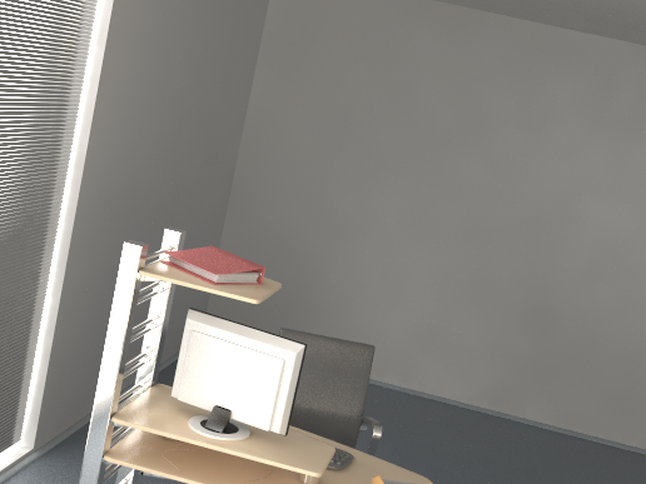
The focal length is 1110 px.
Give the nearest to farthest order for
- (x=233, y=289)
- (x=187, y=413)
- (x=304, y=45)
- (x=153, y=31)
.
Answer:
(x=233, y=289) → (x=187, y=413) → (x=153, y=31) → (x=304, y=45)

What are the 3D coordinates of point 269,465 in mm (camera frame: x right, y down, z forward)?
(-217, 917, 4536)

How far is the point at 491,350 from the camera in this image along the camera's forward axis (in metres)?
8.56

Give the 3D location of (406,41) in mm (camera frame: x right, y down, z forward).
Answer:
(631, -1513, 8404)

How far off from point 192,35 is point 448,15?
7.49ft

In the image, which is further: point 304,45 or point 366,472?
point 304,45

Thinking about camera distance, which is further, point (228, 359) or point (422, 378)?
point (422, 378)

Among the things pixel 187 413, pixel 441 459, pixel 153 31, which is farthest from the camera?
pixel 441 459

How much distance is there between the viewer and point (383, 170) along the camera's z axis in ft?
28.0

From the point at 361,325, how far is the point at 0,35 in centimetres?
462

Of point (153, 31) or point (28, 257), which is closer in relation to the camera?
point (28, 257)

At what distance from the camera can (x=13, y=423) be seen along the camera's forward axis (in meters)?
5.79

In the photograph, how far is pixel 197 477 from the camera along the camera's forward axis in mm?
4266

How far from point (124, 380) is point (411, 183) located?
2.71m

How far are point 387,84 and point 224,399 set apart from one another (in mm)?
4583

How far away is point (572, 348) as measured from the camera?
844cm

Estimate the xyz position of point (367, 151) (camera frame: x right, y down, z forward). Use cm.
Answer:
(34, -69, 856)

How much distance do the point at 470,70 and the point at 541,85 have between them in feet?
1.79

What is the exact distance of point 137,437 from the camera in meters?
4.54

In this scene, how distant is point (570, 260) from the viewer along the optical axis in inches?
329

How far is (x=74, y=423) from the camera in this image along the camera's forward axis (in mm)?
6496

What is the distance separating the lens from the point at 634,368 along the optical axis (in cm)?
838

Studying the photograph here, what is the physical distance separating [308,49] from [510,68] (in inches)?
60.7
